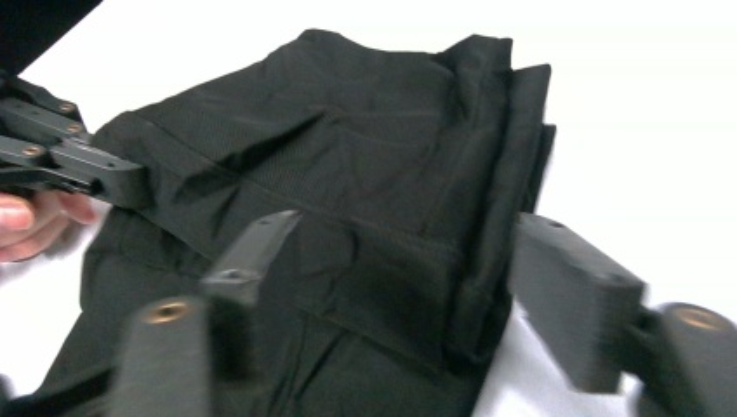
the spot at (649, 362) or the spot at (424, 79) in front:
The spot at (649, 362)
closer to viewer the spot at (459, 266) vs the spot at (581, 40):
The spot at (459, 266)
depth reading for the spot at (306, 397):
13 cm
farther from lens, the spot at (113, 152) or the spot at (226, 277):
The spot at (113, 152)
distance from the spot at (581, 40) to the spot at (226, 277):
19 cm
